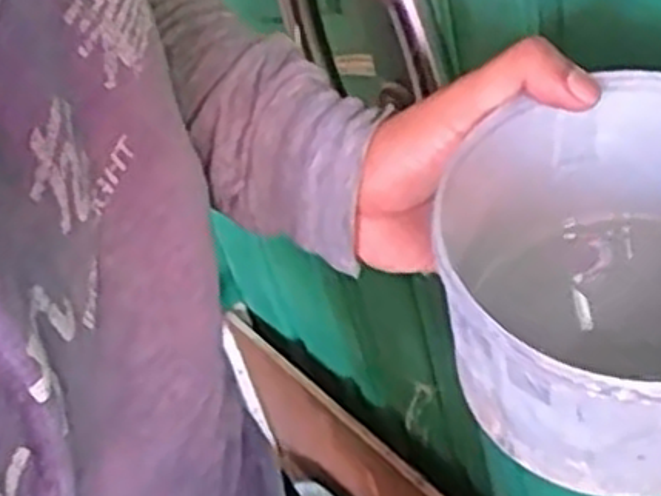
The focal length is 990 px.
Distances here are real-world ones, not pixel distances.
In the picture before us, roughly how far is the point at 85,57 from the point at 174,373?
126 millimetres

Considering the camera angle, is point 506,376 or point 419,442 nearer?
point 506,376

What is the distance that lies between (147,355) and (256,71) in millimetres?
129

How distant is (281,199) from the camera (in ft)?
1.403

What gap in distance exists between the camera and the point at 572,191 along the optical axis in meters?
0.414

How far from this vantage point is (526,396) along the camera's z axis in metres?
0.327

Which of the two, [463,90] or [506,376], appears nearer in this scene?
[506,376]

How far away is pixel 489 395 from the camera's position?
35.4cm

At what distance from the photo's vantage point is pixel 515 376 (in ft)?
1.056

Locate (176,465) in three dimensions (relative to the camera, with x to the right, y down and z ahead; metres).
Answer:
(-0.060, 0.085, 0.392)

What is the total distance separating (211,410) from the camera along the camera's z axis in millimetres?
409

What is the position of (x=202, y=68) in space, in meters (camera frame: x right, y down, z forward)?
(-0.054, -0.076, 0.430)

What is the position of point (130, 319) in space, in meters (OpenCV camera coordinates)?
(-0.071, 0.026, 0.359)

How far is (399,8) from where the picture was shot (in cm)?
52.9

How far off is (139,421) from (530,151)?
18.5 centimetres

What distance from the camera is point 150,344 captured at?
37.0 cm

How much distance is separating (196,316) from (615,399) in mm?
168

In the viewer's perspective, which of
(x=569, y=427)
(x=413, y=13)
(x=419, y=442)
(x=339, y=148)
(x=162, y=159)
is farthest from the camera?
(x=419, y=442)

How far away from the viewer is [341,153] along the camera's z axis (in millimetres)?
399

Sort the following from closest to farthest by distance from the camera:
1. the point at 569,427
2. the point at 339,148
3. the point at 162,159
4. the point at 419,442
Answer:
the point at 569,427 < the point at 162,159 < the point at 339,148 < the point at 419,442

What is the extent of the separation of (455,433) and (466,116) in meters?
0.755

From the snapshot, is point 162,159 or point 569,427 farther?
point 162,159

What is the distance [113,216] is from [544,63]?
163mm
